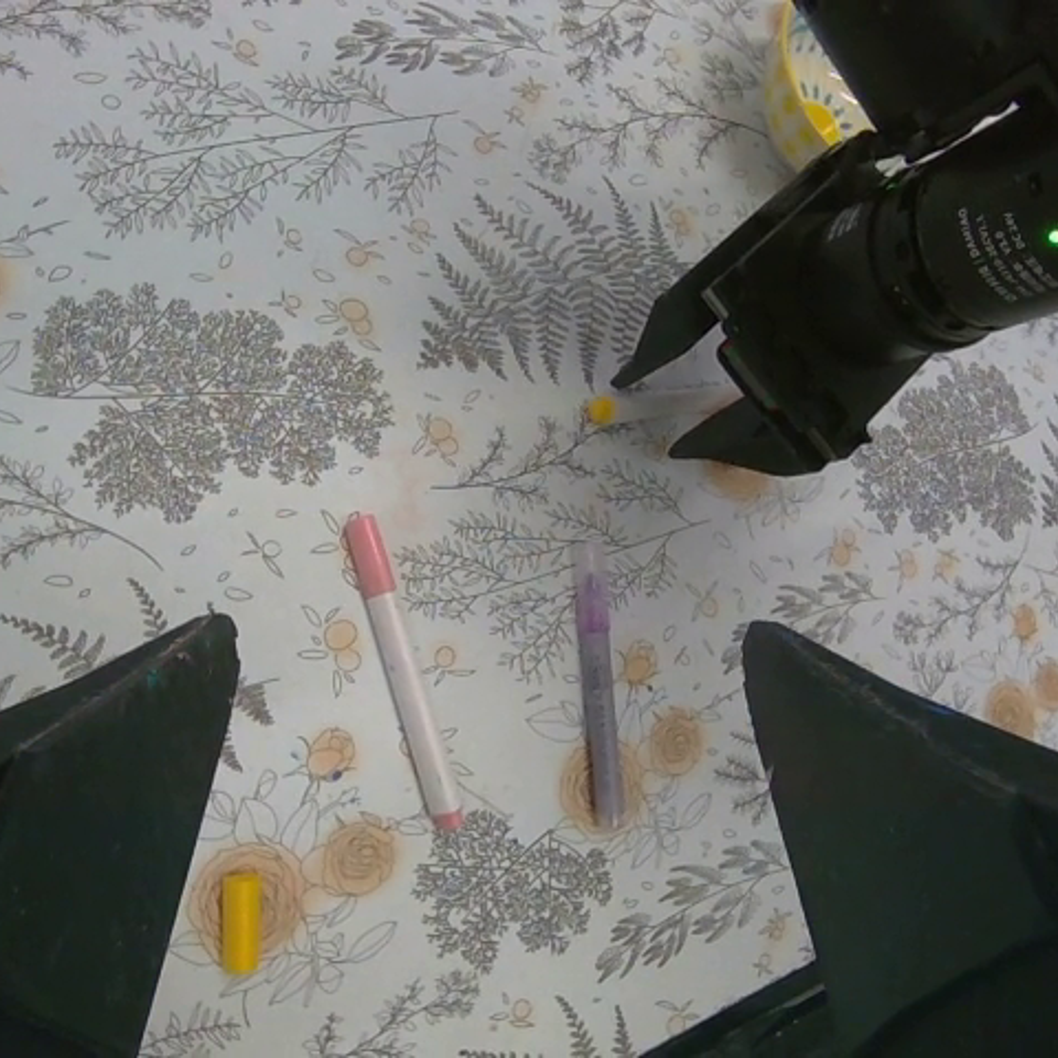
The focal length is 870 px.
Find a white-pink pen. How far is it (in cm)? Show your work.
Pixel: (364, 538)
Opposite edges: (356, 516), (450, 826)
Apparent size = √((450 - 356)² + (826 - 516)²) = 324 px
True size ≈ 12.2 cm
Depth = focal length × true size / apparent size = 870 × 12.2 / 324 = 32.8 cm
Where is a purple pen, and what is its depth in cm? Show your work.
Pixel: (589, 560)
Opposite edges: (588, 542), (607, 828)
Apparent size = √((607 - 588)² + (828 - 542)²) = 287 px
True size ≈ 12.1 cm
Depth = focal length × true size / apparent size = 870 × 12.1 / 287 = 36.7 cm
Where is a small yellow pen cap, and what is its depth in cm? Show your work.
Pixel: (241, 893)
Opposite edges: (241, 873), (241, 973)
Apparent size = 973 - 873 = 100 px
True size ≈ 3.2 cm
Depth = focal length × true size / apparent size = 870 × 3.2 / 100 = 27.8 cm
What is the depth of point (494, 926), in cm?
33.5
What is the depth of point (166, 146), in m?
0.334
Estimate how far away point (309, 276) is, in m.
0.349
